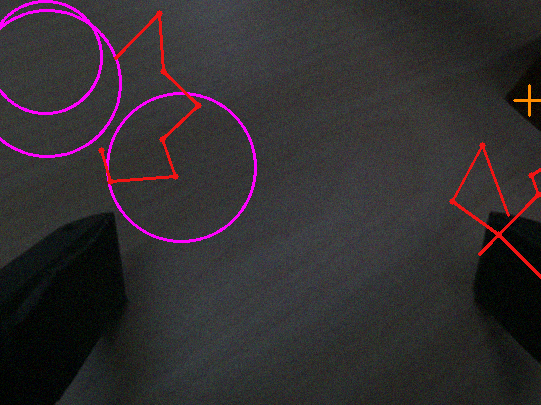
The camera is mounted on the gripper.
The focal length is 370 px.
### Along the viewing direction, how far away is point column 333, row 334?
93mm

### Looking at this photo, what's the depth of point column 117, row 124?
121mm

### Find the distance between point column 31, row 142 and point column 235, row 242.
77mm

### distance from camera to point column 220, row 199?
109mm

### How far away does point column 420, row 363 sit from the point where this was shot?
90mm

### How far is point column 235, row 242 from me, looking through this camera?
103mm

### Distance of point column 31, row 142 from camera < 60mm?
no

